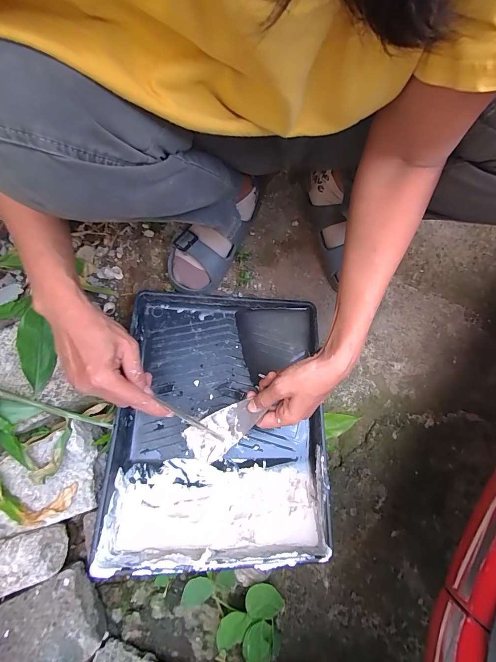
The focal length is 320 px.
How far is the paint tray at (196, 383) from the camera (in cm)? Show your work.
Endpoints: (204, 296), (202, 573)
True size ≈ 39.4 cm
Size in the image = √((204 − 202)² + (573 − 296)²) = 277 px
Distance from the camera = focal length × true size / size in the image = 320 × 39.4 / 277 = 45.5 cm
